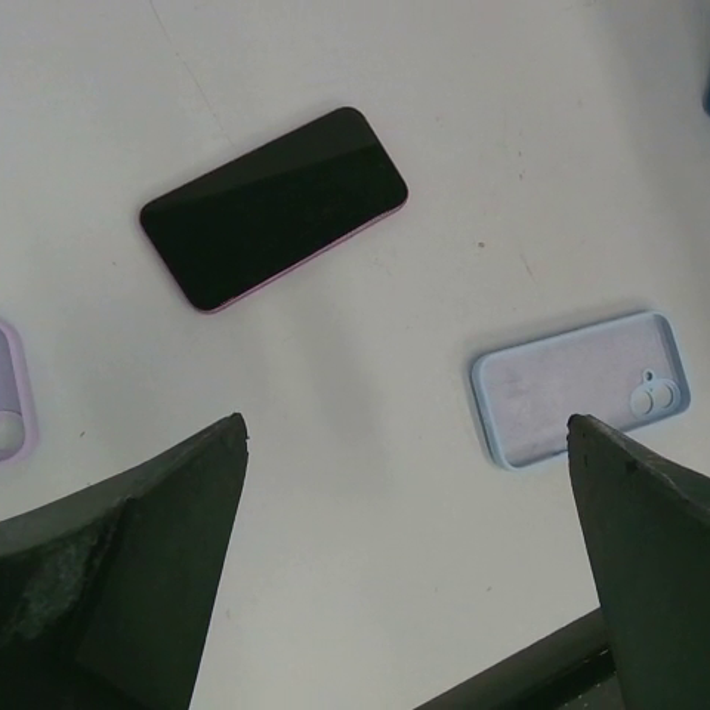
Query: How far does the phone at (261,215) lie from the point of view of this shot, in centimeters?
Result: About 34 cm.
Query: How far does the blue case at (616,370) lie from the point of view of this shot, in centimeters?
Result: About 39 cm.
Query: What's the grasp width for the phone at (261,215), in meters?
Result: The phone at (261,215): about 0.07 m.
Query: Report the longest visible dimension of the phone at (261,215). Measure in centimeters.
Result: 15 cm.
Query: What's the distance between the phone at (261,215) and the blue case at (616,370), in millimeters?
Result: My estimate is 250 mm.
